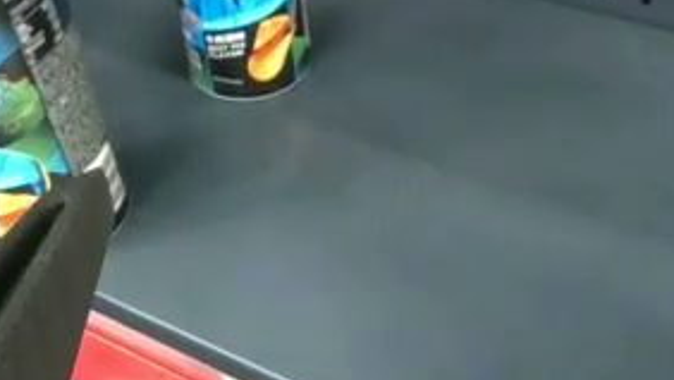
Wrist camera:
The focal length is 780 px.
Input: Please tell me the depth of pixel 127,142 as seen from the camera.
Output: about 396 millimetres
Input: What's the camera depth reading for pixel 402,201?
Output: about 359 millimetres
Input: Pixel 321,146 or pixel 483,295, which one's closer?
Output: pixel 483,295
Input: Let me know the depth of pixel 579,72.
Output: about 418 millimetres
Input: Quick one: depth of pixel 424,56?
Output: about 432 millimetres
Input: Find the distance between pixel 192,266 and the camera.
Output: about 339 millimetres
